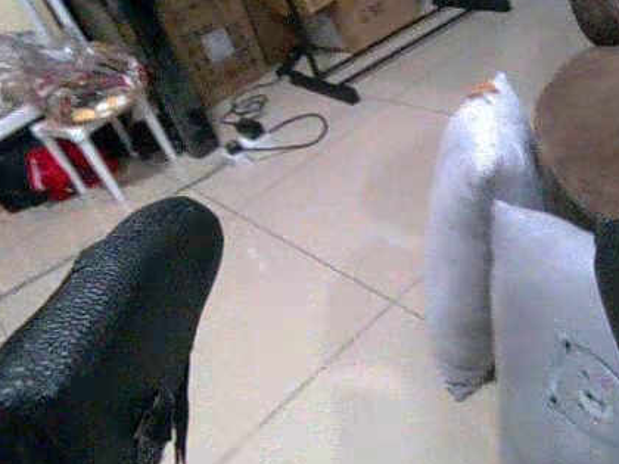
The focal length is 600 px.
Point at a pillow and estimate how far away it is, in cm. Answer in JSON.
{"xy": [487, 165], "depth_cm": 68.6}
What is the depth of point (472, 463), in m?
0.812
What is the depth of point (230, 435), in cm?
96.4
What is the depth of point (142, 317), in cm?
7.1
